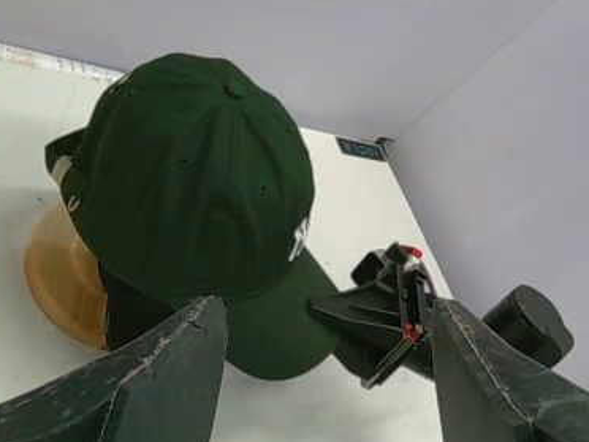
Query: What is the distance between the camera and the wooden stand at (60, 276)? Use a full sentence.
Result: Looking through the camera, the wooden stand at (60, 276) is about 53 centimeters away.
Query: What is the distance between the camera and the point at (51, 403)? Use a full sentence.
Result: Looking through the camera, the point at (51, 403) is about 9 centimeters away.
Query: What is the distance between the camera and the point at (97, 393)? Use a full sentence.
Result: Looking through the camera, the point at (97, 393) is about 9 centimeters away.
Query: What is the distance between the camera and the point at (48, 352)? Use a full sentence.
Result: Looking through the camera, the point at (48, 352) is about 51 centimeters away.
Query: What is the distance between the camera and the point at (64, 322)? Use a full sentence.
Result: Looking through the camera, the point at (64, 322) is about 53 centimeters away.
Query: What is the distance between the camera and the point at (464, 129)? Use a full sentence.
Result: Looking through the camera, the point at (464, 129) is about 100 centimeters away.
